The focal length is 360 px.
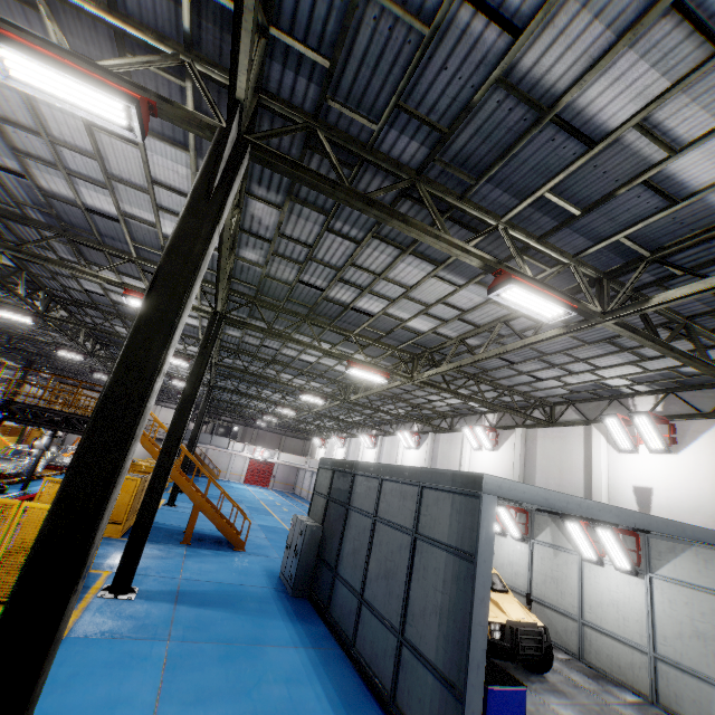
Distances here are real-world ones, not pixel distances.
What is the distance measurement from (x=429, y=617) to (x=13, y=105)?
12174 mm

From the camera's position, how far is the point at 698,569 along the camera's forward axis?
9.12 meters

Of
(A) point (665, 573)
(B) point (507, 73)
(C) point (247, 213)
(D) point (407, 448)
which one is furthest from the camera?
(D) point (407, 448)

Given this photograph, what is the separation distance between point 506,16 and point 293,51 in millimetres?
2683

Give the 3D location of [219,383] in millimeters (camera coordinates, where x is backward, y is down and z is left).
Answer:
(-30484, 2239, 11765)

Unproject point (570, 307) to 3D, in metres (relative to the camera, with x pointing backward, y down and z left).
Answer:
(-6.59, -0.92, -3.92)

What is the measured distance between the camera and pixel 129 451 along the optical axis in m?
3.62

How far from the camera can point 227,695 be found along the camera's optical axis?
6312 millimetres

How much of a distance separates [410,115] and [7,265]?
1731cm

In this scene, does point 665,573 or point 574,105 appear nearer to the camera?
point 574,105

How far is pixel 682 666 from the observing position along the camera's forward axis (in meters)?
8.83

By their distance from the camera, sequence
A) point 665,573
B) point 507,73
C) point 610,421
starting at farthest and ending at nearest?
point 610,421 → point 665,573 → point 507,73

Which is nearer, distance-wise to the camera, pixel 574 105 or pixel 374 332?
pixel 574 105

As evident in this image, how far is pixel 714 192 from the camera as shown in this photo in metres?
5.50

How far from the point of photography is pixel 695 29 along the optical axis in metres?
3.77

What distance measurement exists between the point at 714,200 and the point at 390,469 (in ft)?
26.7

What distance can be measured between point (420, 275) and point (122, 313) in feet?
49.8

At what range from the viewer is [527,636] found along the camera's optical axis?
8.73 meters

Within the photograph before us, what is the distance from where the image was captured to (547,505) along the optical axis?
670cm

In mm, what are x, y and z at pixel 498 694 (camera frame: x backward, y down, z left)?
(-5602, 5278, -2214)

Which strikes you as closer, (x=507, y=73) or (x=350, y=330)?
(x=507, y=73)

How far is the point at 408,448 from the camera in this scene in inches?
1075

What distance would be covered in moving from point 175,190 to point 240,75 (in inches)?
187
